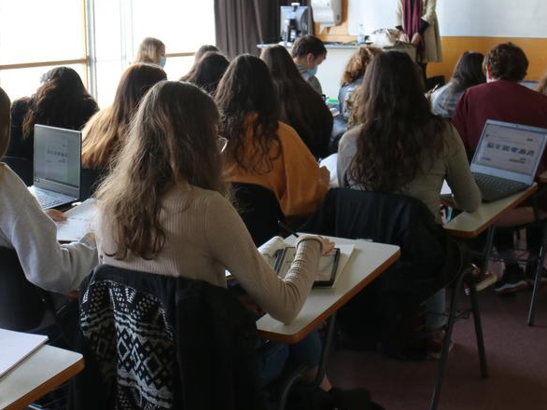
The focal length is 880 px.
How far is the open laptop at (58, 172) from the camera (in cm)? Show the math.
Edge pixels: (53, 126), (52, 209)
Real size ≈ 34.1 cm
Apparent size = √((53 - 52)² + (209 - 126)²) = 83 px
Depth = focal length × real size / apparent size = 880 × 34.1 / 83 = 361.5 cm
